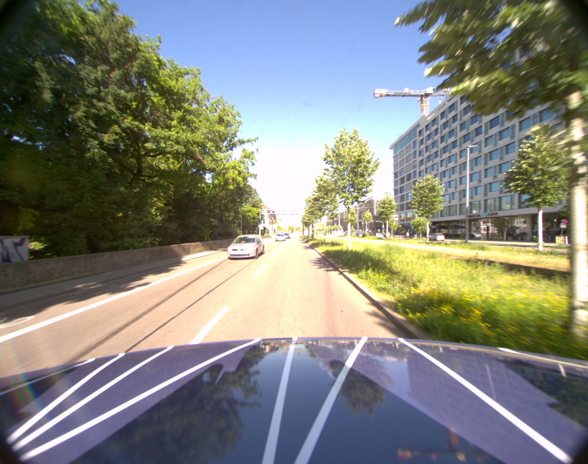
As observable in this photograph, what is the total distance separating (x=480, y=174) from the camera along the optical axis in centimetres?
3916

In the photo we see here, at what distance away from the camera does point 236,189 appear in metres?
27.7

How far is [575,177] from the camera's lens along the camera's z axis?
2.18 meters

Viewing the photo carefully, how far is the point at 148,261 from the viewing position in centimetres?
1044

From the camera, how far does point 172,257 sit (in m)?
12.4

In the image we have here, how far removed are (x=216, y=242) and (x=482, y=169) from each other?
48.1 m

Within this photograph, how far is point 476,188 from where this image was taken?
132 ft

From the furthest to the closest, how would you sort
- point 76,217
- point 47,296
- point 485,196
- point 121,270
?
point 485,196
point 121,270
point 76,217
point 47,296

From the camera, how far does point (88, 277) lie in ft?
24.3

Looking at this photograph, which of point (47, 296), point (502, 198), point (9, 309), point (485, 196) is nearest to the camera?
point (9, 309)

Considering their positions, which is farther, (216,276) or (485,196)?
(485,196)

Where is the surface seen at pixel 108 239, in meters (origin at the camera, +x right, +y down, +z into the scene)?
(-8.39, 0.22, 9.29)

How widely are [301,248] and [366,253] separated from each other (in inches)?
370

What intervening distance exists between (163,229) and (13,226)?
6440 millimetres

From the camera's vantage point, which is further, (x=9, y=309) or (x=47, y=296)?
(x=47, y=296)

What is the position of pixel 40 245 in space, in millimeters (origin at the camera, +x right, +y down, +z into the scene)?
(-8864, 389, 7193)

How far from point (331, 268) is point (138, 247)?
8916 mm

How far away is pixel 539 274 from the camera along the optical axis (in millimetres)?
6857

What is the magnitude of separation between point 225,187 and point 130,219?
11385mm

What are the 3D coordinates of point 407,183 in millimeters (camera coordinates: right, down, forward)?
(37259, -16817, 68714)

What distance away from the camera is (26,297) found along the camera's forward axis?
557 centimetres

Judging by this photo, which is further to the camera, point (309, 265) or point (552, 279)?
point (309, 265)

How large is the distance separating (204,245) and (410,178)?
69.9m
